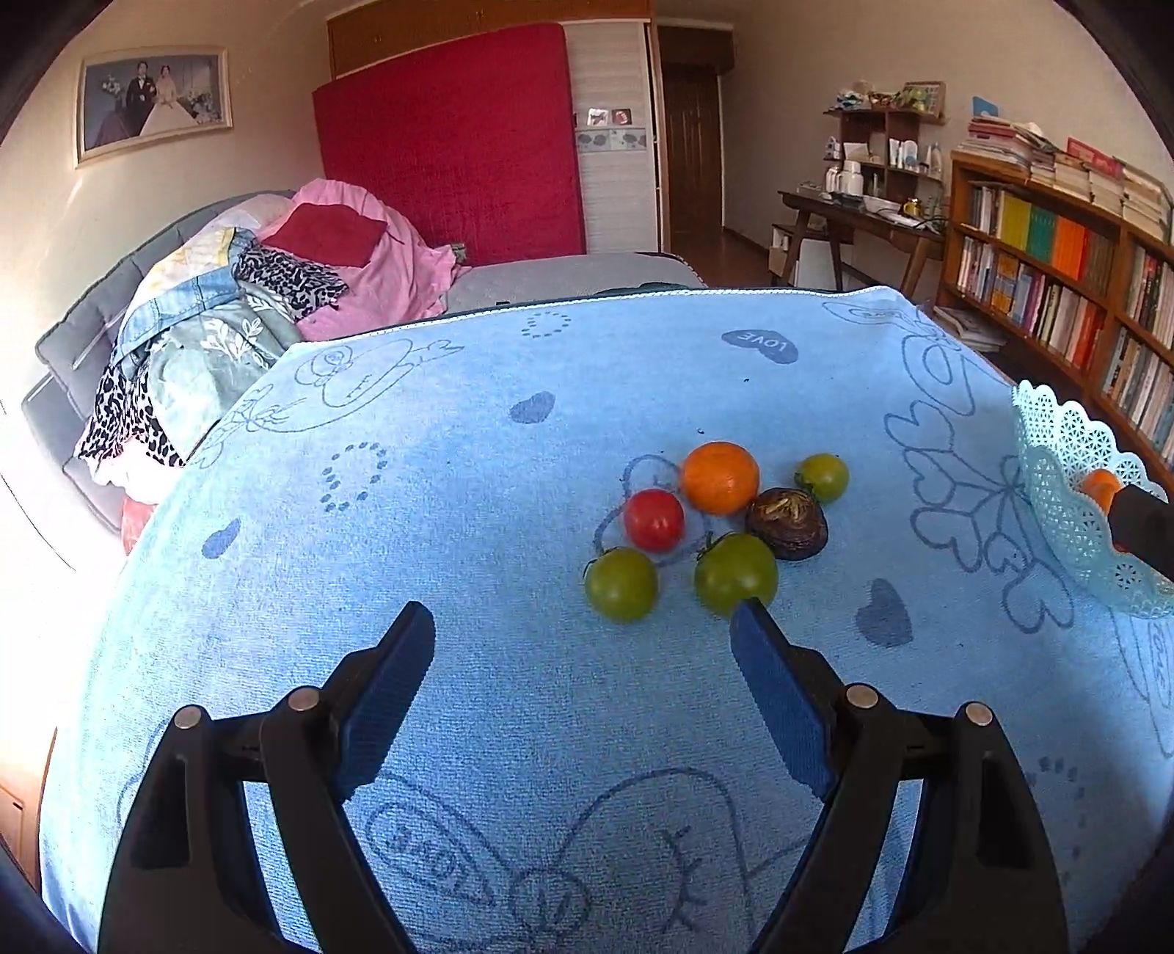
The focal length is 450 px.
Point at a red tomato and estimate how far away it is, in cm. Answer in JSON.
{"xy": [654, 519], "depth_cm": 19.8}
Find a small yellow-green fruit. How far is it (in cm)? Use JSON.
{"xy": [824, 478], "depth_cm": 21.0}
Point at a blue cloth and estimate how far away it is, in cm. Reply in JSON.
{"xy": [456, 470], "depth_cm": 26.2}
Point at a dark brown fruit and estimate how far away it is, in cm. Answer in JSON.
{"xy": [787, 523], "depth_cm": 18.9}
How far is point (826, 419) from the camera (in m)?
0.277
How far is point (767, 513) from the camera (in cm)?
19.5
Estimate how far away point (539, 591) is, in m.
0.197
